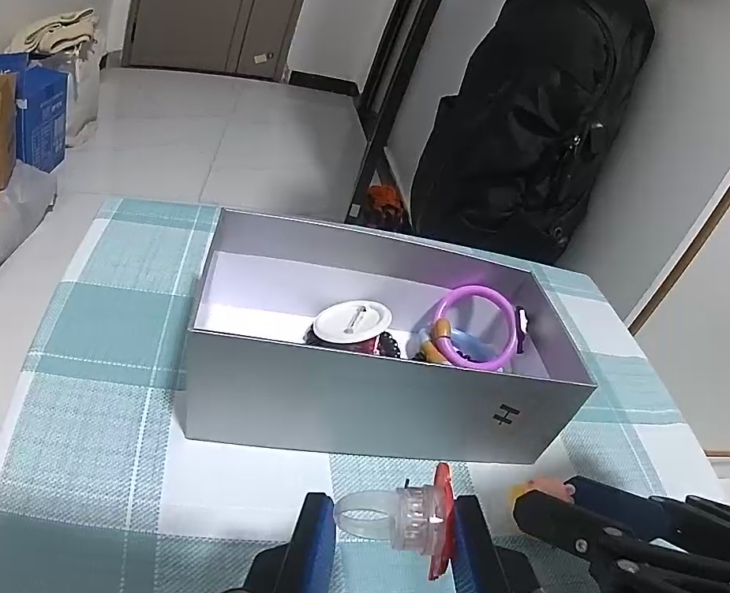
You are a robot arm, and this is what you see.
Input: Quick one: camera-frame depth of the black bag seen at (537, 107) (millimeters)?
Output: 492 mm from the camera.
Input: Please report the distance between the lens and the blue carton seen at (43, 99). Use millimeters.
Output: Looks like 963 mm.
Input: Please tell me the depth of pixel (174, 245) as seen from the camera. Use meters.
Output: Estimated at 0.306 m.
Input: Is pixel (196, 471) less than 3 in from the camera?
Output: no
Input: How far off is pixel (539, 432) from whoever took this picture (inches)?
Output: Depth: 8.7 in.
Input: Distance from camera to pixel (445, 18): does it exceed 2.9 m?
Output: no
